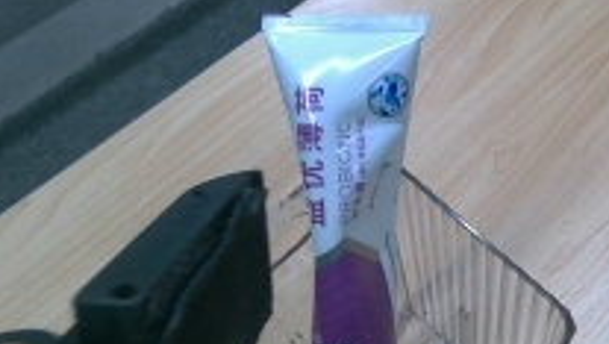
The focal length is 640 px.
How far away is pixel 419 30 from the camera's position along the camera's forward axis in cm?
16.9

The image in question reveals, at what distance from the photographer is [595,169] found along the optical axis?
1.011 feet

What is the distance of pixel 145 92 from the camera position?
130.9 centimetres

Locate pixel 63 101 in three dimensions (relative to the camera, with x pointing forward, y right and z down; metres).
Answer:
(1.341, -0.454, -0.137)

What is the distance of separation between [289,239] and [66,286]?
0.178 metres

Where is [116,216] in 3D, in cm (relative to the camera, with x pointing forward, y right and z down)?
(36.2, -9.7, 2.3)

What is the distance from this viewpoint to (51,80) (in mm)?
1370

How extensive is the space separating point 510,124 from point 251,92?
15.5 cm

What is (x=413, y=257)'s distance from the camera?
0.241 m

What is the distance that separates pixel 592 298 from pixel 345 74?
177mm

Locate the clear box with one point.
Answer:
(501, 327)

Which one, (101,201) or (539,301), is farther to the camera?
(101,201)

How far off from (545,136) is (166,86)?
3.480 feet

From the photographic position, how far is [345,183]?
17.5cm

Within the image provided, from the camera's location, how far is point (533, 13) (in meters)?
0.382

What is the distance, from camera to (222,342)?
0.082 meters

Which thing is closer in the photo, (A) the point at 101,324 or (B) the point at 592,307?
(A) the point at 101,324

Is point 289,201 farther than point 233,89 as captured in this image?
No
